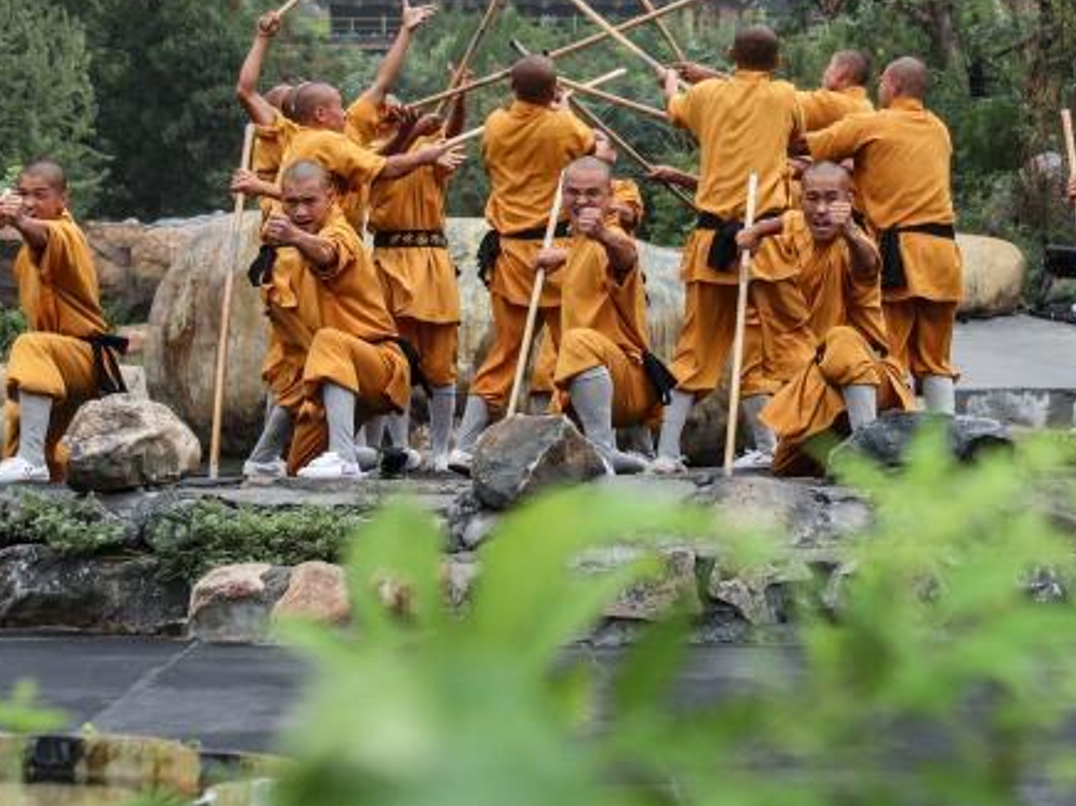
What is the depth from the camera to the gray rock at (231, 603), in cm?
688.3
